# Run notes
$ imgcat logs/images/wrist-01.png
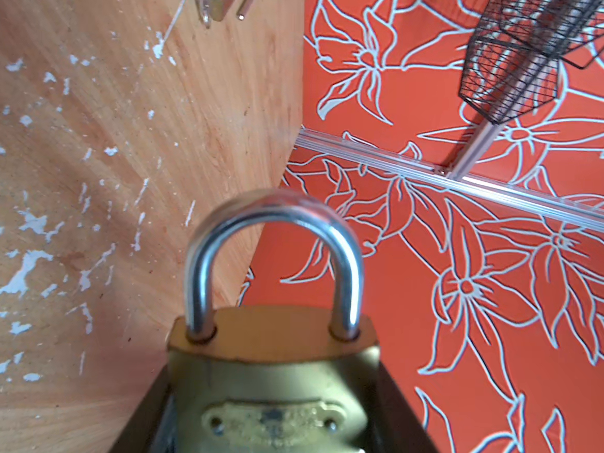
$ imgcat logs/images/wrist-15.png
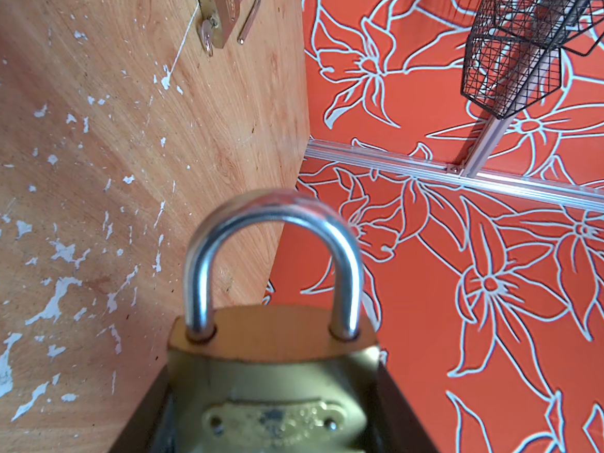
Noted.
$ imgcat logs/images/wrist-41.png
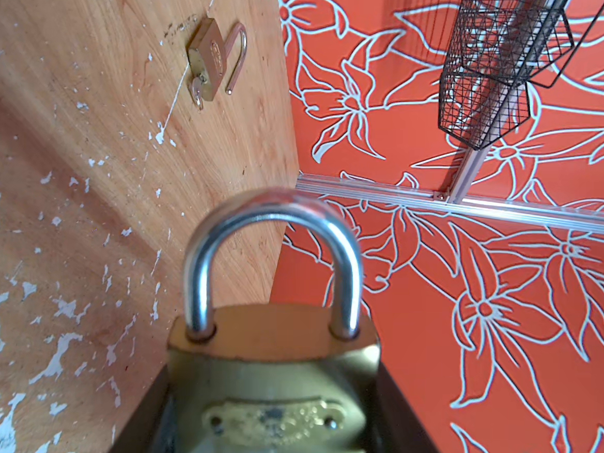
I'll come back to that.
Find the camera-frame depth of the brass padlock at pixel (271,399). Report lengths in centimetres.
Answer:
7.6 centimeters
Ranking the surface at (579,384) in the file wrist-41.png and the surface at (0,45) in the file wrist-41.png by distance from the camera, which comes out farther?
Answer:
the surface at (579,384) in the file wrist-41.png
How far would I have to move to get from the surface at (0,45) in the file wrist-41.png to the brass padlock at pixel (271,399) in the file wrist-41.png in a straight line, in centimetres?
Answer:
17.9 centimeters
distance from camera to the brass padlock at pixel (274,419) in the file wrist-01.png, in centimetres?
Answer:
7.9 centimeters
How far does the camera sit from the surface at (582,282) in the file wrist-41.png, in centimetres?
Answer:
83.1 centimeters
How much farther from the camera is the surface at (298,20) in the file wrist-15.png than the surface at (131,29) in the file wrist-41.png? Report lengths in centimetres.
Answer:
35.2 centimeters
